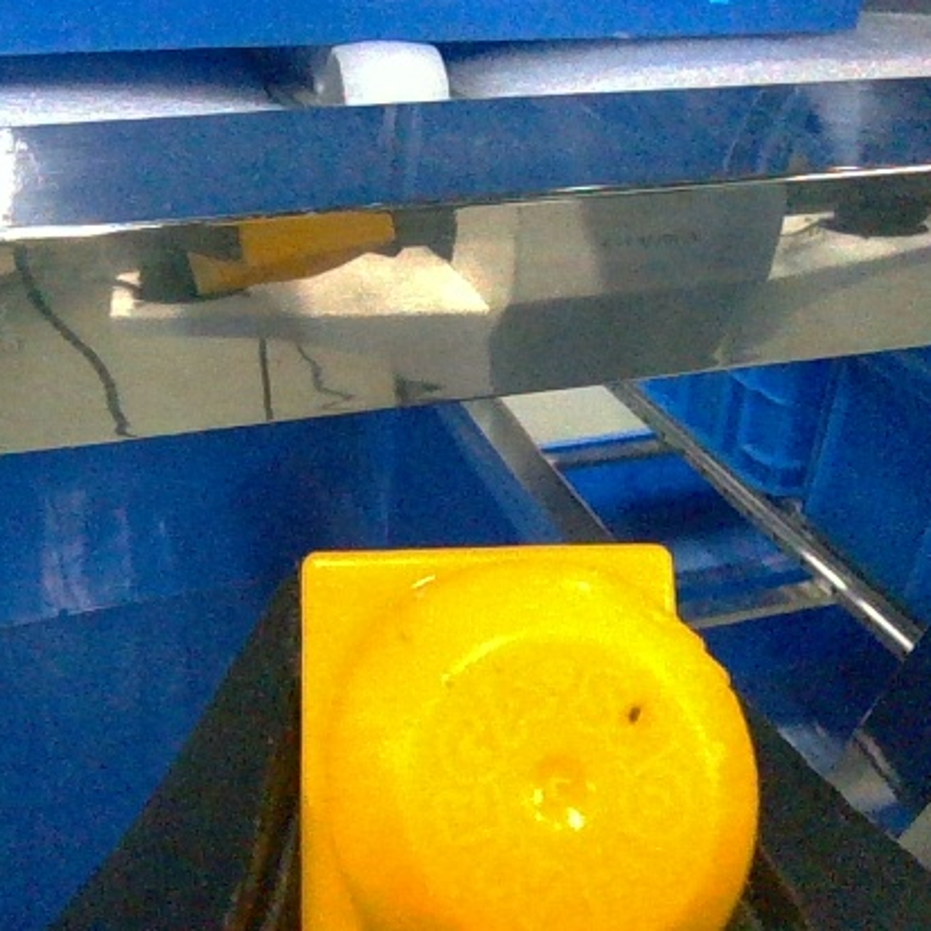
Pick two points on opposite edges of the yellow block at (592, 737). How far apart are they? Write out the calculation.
Real span ≈ 3.2 cm
Opposite edges: (303, 737), (749, 737)
Span in pixels = 749 - 303 = 446 px
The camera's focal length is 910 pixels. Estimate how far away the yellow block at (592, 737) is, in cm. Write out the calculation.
Distance = focal length × real span / span in pixels = 910 × 3.2 / 446 = 6.5 cm
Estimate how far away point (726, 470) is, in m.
0.823
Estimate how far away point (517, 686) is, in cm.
6.3
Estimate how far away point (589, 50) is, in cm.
21.1
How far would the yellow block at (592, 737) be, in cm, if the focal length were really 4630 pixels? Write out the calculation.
Distance = focal length × real span / span in pixels = 4630 × 3.2 / 446 = 33.2 cm
